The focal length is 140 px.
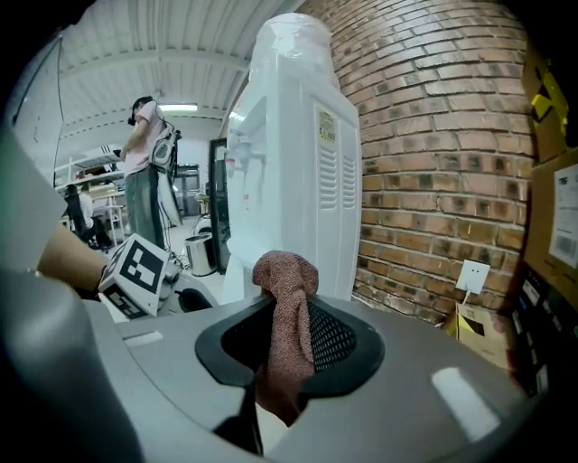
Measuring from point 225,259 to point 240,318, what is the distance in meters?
1.076

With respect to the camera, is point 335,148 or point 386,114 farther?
point 386,114

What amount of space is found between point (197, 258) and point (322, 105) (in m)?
1.196

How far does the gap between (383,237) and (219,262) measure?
3.535ft

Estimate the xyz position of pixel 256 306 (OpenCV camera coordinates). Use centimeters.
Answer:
(-2.3, 5.2, 8.1)

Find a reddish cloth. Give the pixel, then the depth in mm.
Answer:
[286,272], 100 mm

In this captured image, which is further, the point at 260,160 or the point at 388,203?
the point at 388,203

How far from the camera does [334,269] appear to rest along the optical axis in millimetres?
301

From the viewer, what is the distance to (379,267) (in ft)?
1.452

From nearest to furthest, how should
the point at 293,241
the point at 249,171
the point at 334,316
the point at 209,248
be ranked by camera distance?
the point at 334,316 < the point at 293,241 < the point at 249,171 < the point at 209,248

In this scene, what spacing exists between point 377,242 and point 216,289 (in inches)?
38.74

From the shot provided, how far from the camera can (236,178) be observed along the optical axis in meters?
0.376

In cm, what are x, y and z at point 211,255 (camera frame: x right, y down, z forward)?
(-66.3, 23.7, 103.5)

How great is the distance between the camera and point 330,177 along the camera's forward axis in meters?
0.250

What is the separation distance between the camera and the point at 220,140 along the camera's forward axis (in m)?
0.824

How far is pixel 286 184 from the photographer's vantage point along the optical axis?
187 mm

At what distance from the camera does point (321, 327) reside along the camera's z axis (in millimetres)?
73

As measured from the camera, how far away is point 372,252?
462 millimetres
